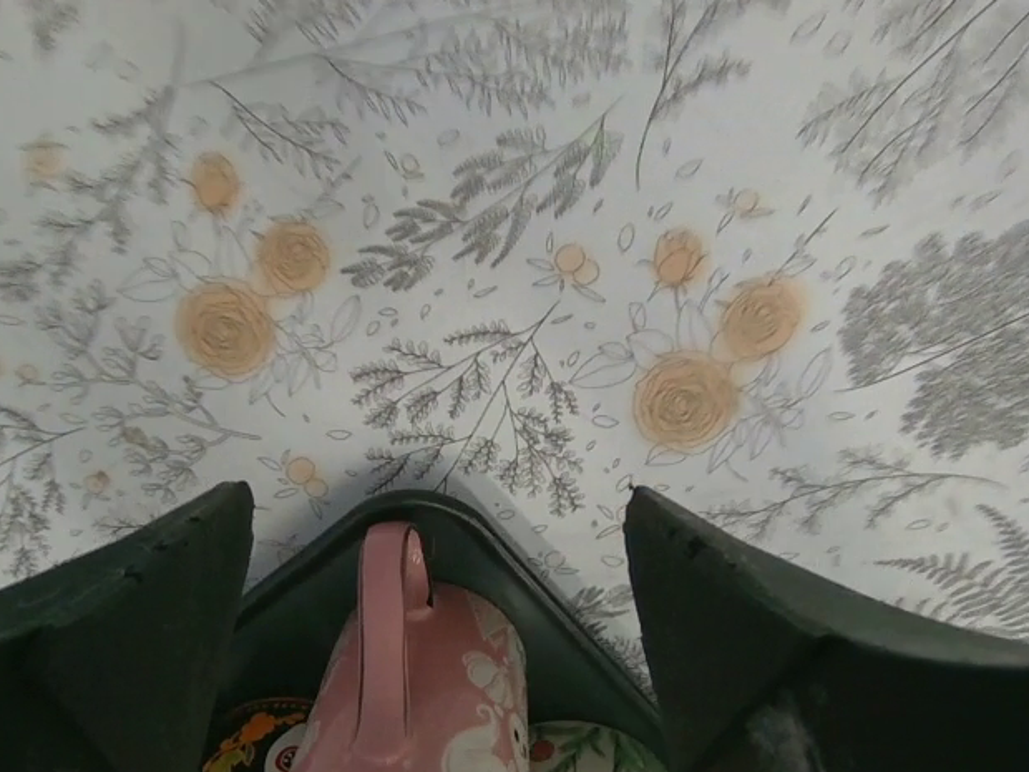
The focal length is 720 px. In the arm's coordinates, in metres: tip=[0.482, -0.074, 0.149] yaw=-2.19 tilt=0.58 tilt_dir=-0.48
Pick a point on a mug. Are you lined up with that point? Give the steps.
Mug: pixel (414, 729)
Spot straight below the gripper: (471, 352)
Gap right in the picture ≈ -0.012 m
Gap up in the picture ≈ -0.104 m
Picture right, in the arm's axes = (cos(yaw), sin(yaw)) = (cos(-2.19), sin(-2.19)) = (-0.580, -0.814)
Picture up, in the arm's axes = (-sin(yaw), cos(yaw)) = (0.814, -0.580)
Move = gap right × picture right + gap up × picture up = -0.012 × (-0.580, -0.814) + (-0.104) × (0.814, -0.580) = (-0.078, 0.070) m
New position = tip + move = (0.482, -0.074) + (-0.078, 0.070) = (0.404, -0.004) m
Distance to move = √((-0.078)² + 0.070²) = 0.105 m
Lined up (within 0.02 m)? 0.105 ≥ 0.02, so no
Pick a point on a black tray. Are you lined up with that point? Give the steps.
Black tray: pixel (297, 606)
Spot straight below the gripper: (471, 352)
Gap right in the picture ≈ -0.077 m
Gap up in the picture ≈ -0.120 m
Picture right, in the arm's axes = (cos(yaw), sin(yaw)) = (cos(-2.19), sin(-2.19)) = (-0.580, -0.814)
Picture up, in the arm's axes = (-sin(yaw), cos(yaw)) = (0.814, -0.580)
Move = gap right × picture right + gap up × picture up = -0.077 × (-0.580, -0.814) + (-0.120) × (0.814, -0.580) = (-0.053, 0.132) m
New position = tip + move = (0.482, -0.074) + (-0.053, 0.132) = (0.429, 0.058) m
Distance to move = √((-0.053)² + 0.132²) = 0.142 m
Lined up (within 0.02 m)? 0.142 ≥ 0.02, so no
